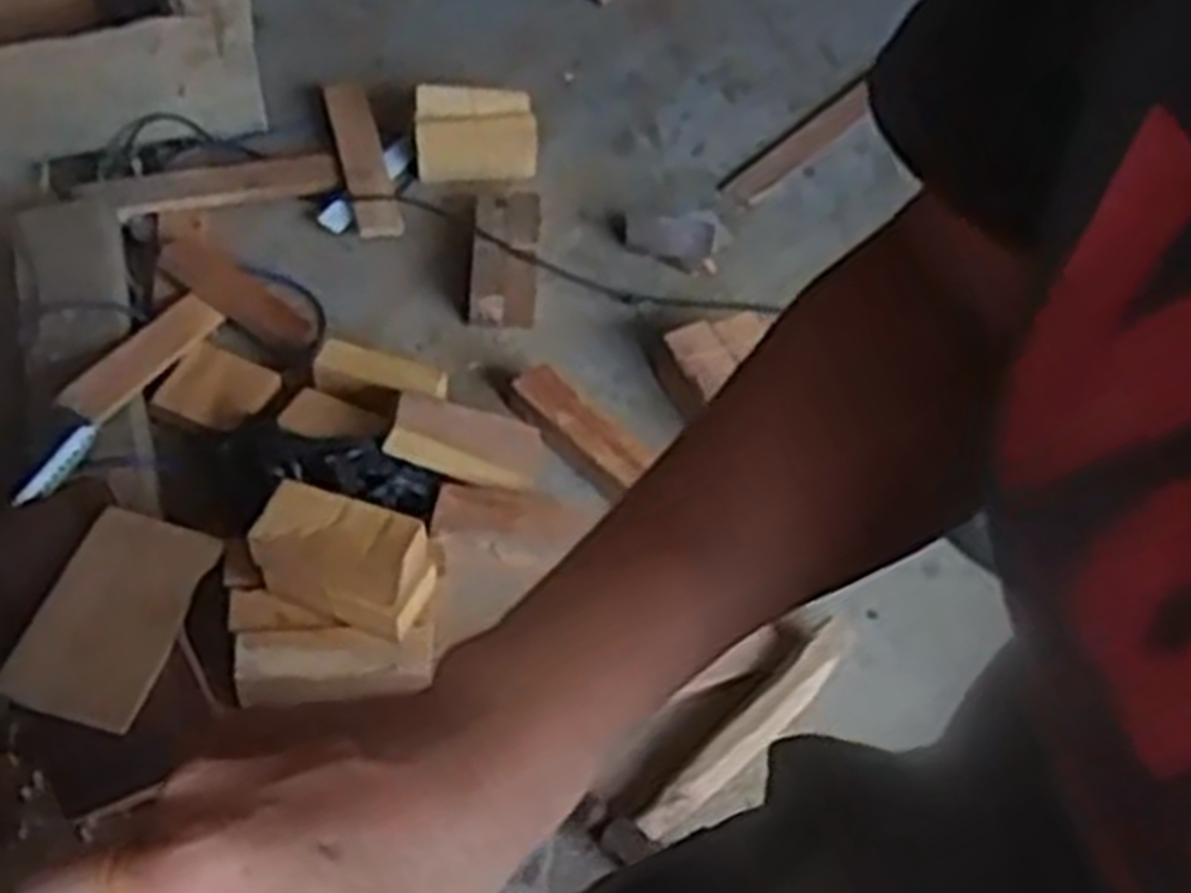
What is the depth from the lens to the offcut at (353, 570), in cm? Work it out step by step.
Edge pixels: (249, 529), (434, 590)
Physical size parallel to the image plane ≈ 16.7 cm
Size in the image = √((434 − 249)² + (590 − 529)²) = 195 px
Focal length ≈ 1370 px
Distance = focal length × physical size / size in the image = 1370 × 16.7 / 195 = 117.3 cm
